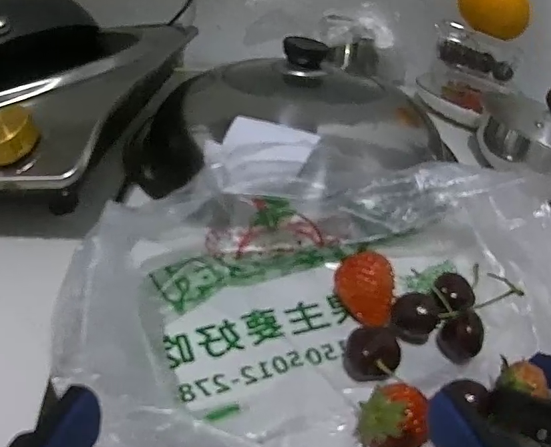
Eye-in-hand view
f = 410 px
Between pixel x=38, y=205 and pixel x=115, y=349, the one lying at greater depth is pixel x=38, y=205.
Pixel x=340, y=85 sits 34.8 centimeters from the camera.
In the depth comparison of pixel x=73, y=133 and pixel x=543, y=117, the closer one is pixel x=73, y=133.
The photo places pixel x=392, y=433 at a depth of 14.3 centimeters.
